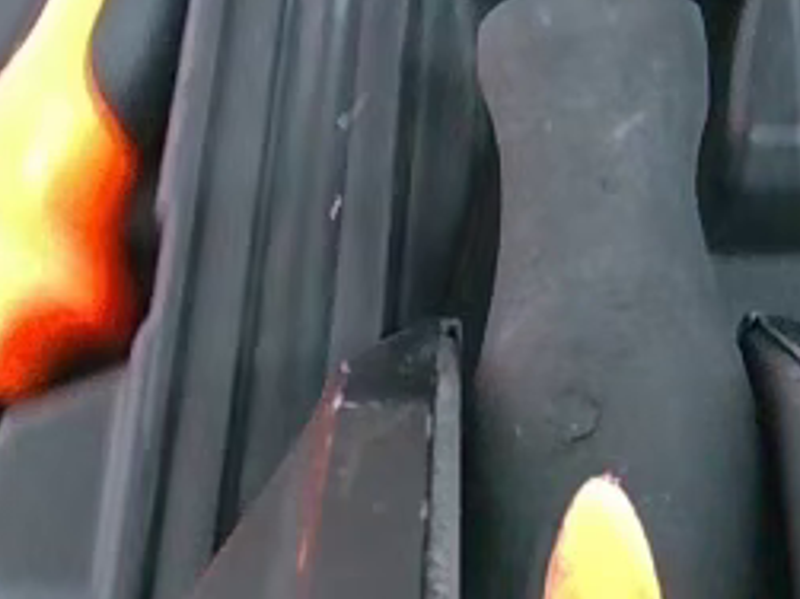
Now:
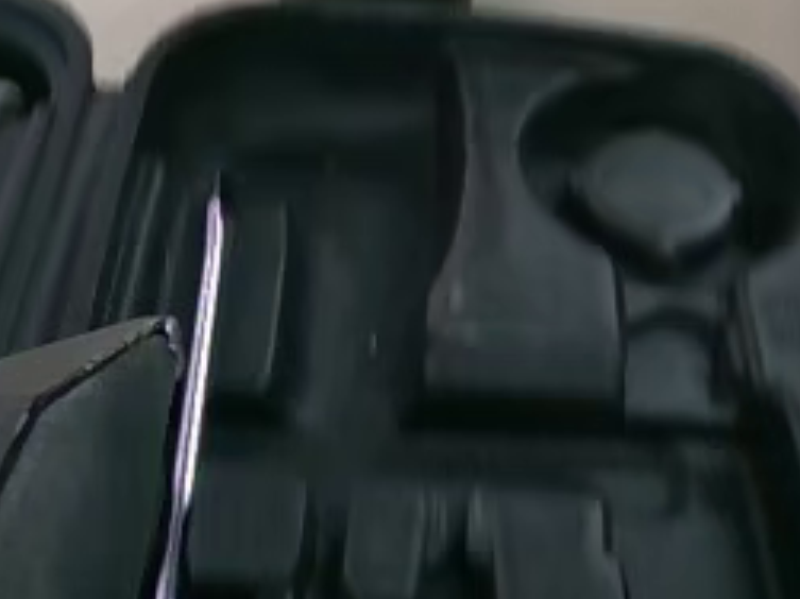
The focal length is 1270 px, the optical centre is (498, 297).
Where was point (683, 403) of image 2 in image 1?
out of view
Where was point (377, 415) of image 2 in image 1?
out of view
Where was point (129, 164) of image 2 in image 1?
out of view
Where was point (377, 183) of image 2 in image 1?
out of view
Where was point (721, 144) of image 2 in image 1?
out of view
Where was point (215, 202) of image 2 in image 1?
out of view
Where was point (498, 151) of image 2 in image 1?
out of view
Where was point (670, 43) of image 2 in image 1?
out of view
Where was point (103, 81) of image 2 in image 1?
out of view
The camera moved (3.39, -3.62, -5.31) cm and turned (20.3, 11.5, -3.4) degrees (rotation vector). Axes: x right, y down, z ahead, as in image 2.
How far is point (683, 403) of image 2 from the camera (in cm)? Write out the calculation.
Match in image 1: out of view, so can't triangulate
Estimated depth ~ 22.3 cm
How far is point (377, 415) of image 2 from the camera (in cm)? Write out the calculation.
Match in image 1: out of view, so can't triangulate
Estimated depth ~ 21.4 cm
